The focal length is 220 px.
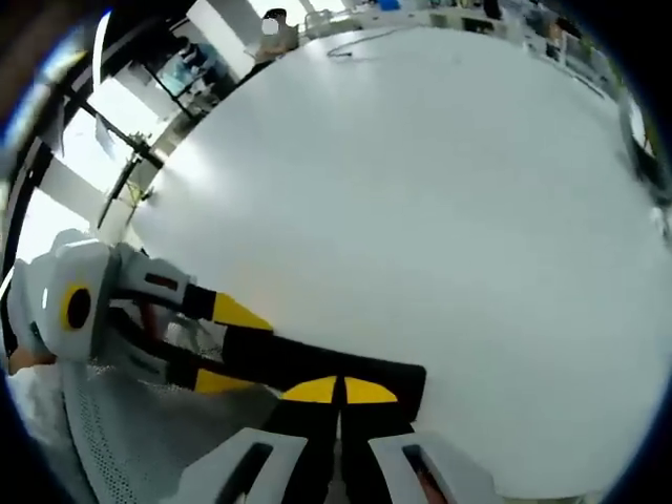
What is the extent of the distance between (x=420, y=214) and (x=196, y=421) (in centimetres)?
24.2

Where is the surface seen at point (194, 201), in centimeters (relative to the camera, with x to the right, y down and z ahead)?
(-22.5, -11.1, 28.4)

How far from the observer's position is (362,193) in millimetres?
179

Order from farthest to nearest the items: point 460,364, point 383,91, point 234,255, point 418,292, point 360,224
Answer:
point 383,91 → point 234,255 → point 360,224 → point 418,292 → point 460,364

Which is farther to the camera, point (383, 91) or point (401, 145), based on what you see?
point (383, 91)

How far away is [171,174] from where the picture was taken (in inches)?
15.84

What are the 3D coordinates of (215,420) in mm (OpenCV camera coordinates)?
(-98, 119, 128)

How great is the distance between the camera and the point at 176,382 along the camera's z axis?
10.8cm

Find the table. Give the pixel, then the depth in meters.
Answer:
(420, 189), 0.163 meters

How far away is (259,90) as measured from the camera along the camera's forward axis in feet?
1.348

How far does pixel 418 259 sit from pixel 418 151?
4.37 inches

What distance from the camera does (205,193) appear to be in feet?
0.912

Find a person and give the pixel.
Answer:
(271, 23)

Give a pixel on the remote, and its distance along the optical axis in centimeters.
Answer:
(316,362), 12.9 centimeters

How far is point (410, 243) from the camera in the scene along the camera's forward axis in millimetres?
151

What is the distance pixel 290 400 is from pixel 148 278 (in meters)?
0.123

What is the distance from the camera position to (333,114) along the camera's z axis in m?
0.242

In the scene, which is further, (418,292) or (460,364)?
(418,292)

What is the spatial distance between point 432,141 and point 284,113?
0.833ft

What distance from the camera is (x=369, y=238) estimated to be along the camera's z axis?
0.535ft
